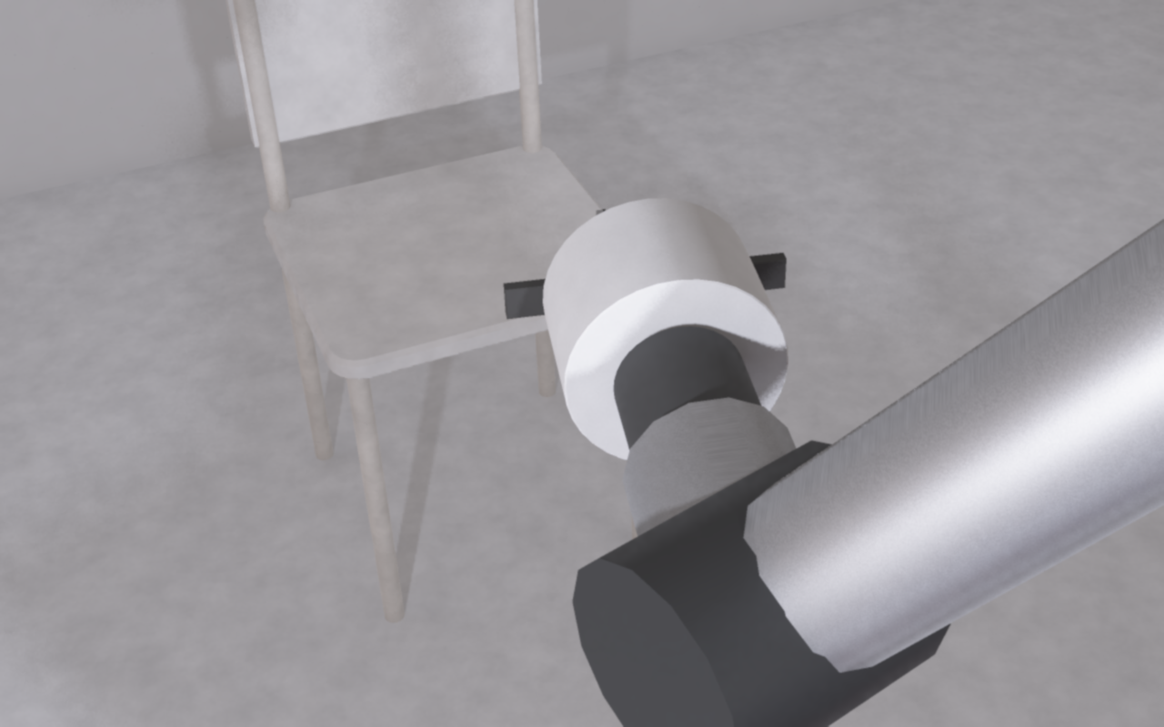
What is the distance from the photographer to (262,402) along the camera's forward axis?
257.4cm

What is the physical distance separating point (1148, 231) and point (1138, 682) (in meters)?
1.816

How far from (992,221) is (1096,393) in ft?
8.725

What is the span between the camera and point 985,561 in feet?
1.326

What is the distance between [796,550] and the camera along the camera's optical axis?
0.430 m

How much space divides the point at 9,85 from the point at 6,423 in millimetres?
800

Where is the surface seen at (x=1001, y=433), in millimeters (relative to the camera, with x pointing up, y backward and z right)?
(-18, -388, 105)

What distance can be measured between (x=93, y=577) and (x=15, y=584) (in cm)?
11.2

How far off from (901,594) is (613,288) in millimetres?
182

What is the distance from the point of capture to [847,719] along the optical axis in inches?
79.01

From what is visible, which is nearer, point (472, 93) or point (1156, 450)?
point (1156, 450)

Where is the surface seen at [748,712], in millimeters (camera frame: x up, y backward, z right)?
(-96, -427, 46)

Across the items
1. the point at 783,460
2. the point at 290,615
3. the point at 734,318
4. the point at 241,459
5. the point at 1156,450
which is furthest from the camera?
the point at 241,459

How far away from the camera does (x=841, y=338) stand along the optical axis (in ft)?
8.721

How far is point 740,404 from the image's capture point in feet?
1.687

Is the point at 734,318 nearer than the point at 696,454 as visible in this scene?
No

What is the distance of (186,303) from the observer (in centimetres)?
281.1

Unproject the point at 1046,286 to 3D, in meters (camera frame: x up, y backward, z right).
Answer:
(0.137, -2.759, 0.826)

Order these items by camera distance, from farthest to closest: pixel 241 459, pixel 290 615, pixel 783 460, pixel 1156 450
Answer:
pixel 241 459, pixel 290 615, pixel 783 460, pixel 1156 450

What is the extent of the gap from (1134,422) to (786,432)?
0.165 meters

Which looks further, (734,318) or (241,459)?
(241,459)

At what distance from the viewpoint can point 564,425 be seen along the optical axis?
8.196 feet

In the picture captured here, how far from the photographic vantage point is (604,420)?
0.581m
